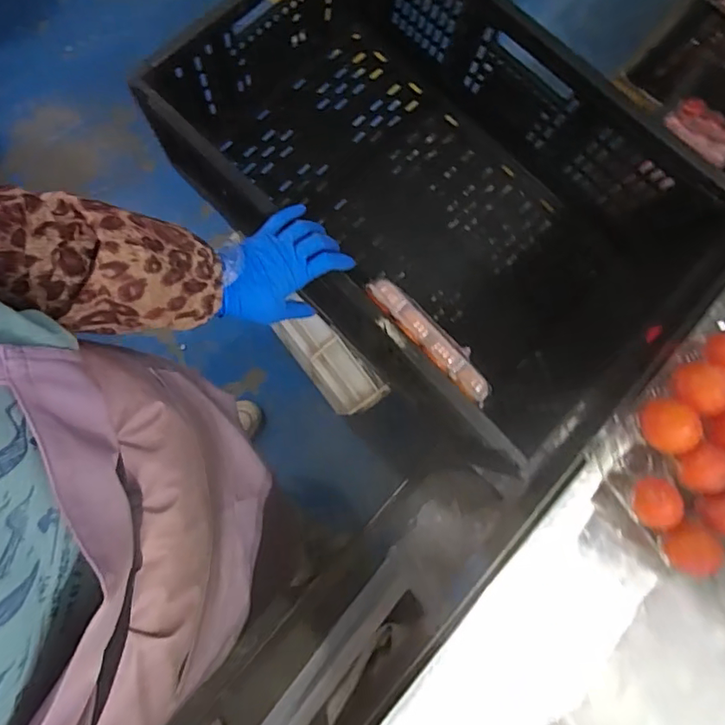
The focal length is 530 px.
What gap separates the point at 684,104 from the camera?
1.034m

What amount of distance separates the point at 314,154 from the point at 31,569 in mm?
673

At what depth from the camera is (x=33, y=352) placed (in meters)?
0.256

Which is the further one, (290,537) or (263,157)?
(290,537)

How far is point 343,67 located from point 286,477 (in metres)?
0.913

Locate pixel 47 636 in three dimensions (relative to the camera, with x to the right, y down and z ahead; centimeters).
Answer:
(-13.8, 11.7, 24.1)

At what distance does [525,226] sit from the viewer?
790 millimetres

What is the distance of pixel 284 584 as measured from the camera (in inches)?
49.48

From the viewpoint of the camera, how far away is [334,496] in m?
1.299

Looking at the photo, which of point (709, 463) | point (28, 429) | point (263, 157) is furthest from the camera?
point (263, 157)

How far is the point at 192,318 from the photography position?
460mm

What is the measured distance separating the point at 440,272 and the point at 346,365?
0.637ft

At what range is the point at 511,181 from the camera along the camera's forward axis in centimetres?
79.4

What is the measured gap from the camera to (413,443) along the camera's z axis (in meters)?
1.294

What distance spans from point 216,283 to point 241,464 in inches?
11.83

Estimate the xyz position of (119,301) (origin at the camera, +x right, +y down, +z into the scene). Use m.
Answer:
(-0.194, -0.050, 0.406)

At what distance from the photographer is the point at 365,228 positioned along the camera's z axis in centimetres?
76.9

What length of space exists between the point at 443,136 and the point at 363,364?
0.366 metres

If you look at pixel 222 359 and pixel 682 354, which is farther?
pixel 222 359

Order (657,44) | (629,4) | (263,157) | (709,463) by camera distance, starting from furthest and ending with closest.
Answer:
(629,4) > (657,44) > (263,157) > (709,463)

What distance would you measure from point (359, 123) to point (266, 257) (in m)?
0.390

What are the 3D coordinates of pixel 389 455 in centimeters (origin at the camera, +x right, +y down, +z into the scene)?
(5.5, 20.8, 130.1)
